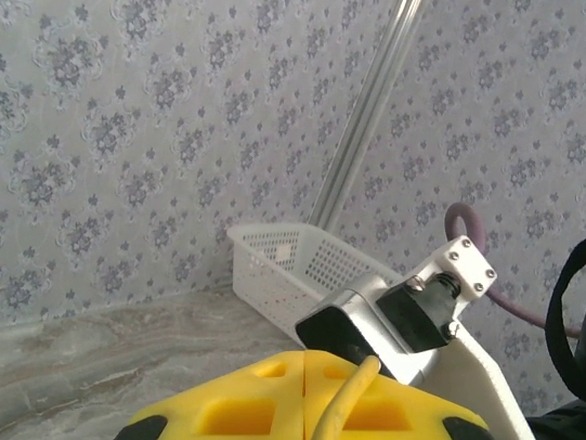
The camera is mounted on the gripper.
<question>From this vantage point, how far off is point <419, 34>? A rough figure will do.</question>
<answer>773 millimetres</answer>
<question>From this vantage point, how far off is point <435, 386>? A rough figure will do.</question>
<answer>148 millimetres</answer>
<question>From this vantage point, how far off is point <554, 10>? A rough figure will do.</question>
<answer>646 millimetres</answer>
